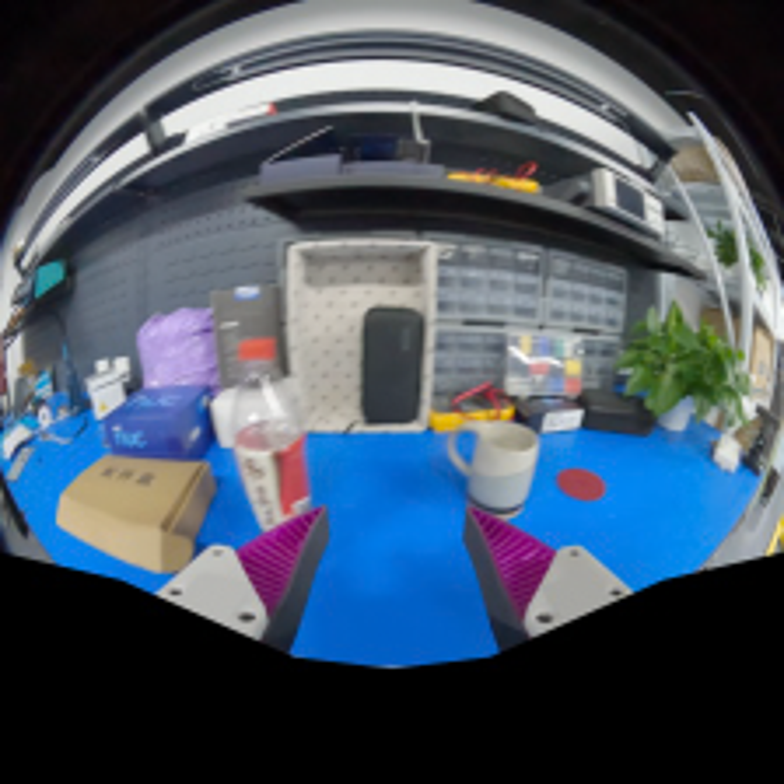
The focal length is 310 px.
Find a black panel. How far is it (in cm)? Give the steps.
Location: (393, 365)
Edge pixels: (392, 309), (392, 421)
Apparent size = 421 − 309 = 112 px
Physical size ≈ 20.6 cm
Distance from the camera = focal length × physical size ÷ apparent size = 310 × 20.6 ÷ 112 = 57.0 cm
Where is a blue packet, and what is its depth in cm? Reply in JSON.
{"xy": [159, 425], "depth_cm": 36.7}
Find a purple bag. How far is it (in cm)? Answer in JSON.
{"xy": [176, 348], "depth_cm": 50.8}
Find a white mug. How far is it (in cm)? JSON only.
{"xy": [498, 467], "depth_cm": 32.5}
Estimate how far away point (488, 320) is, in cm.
61.2
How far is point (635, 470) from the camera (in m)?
0.408
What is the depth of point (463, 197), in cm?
44.4
